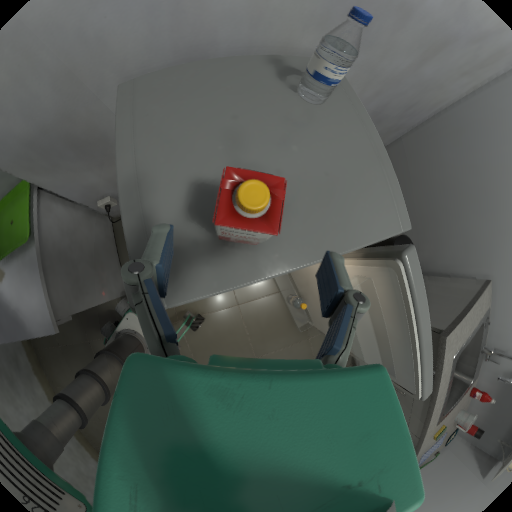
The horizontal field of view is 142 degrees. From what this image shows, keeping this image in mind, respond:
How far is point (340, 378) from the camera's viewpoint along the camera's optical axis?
0.138 feet

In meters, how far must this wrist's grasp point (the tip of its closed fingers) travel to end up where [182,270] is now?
0.18

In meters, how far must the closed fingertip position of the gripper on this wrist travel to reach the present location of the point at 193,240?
0.17

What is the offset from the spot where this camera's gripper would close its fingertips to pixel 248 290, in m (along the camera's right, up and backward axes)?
(-0.044, -0.218, -1.165)

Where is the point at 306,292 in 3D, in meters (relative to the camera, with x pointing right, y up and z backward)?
(0.269, -0.195, -1.064)

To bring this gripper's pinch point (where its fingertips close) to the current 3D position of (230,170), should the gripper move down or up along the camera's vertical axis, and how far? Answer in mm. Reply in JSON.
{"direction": "up", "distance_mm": 74}

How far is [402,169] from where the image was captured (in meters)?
1.08

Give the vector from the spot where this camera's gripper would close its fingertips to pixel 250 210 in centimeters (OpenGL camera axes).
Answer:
(-0.1, 3.5, -2.8)

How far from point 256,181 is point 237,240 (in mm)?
108

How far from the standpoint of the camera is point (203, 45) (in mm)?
275

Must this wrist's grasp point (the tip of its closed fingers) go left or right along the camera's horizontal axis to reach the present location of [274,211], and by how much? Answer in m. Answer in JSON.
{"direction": "right", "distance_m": 0.019}

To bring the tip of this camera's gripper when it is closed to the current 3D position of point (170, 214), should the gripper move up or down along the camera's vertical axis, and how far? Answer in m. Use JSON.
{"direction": "up", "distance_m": 0.060}

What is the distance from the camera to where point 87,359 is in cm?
108.4

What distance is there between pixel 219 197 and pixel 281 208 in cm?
5.5

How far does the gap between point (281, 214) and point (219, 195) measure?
0.182 ft

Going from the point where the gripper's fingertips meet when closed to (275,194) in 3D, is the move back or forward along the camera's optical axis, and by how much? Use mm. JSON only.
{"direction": "forward", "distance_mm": 43}

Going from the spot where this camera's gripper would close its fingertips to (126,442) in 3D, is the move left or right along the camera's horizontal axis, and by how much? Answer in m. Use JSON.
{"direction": "left", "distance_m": 0.020}

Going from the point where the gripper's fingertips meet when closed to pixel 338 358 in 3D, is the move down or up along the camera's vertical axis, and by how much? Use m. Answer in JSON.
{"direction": "down", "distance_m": 0.039}

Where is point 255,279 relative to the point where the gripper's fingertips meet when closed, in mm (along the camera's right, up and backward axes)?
(3, -33, -163)

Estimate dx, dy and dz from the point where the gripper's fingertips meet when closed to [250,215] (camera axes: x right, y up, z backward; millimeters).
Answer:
(-1, 34, -39)
